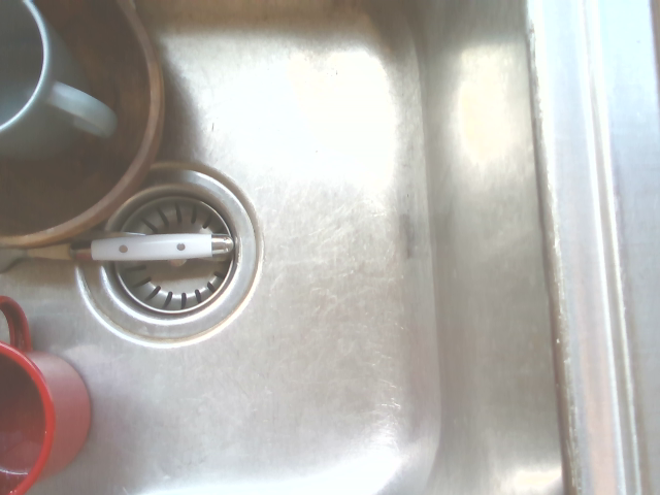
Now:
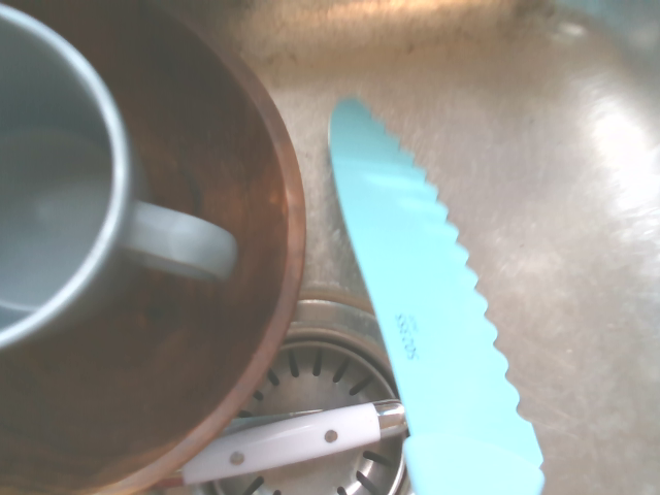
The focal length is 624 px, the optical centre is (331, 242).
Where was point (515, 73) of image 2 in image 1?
[330, 41]
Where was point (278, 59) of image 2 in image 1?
[181, 15]
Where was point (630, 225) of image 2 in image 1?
[384, 146]
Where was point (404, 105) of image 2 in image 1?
[256, 54]
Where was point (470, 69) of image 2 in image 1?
[302, 35]
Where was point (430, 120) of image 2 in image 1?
[271, 65]
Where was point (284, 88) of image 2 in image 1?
[182, 34]
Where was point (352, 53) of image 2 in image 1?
[228, 16]
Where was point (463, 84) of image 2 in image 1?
[296, 44]
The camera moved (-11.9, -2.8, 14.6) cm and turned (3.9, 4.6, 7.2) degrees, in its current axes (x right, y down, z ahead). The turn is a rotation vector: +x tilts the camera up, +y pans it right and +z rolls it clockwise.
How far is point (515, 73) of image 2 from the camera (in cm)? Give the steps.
Match in image 1: (330, 41)
Lens distortion: small
With the camera's turn undone = (330, 41) rotated by (-3.9, -4.6, -7.2) degrees = (258, 91)
Parallax in x = 258 - 515 = -257 px
Pixels from centre = 258 - 331 = -73 px
Depth = (focal length * move right - pixels from centre * move ahead) / parallax = (624 * (-11.9) - (-73) * 14.6) / (-257) = (-7425.6 - (-1065.8)) / (-257) = -6359.8 / (-257) = 24.7 cm
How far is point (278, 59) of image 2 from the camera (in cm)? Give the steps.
Match in image 1: (181, 15)
Lens distortion: small
With the camera's turn undone = (181, 15) rotated by (-3.9, -4.6, -7.2) degrees = (106, 81)
Parallax in x = 106 - 278 = -172 px
Pixels from centre = 106 - 331 = -225 px
Depth = (focal length * move right - pixels from centre * move ahead) / parallax = (624 * (-11.9) - (-225) * 14.6) / (-172) = (-7425.6 - (-3285)) / (-172) = -4140.6 / (-172) = 24.1 cm
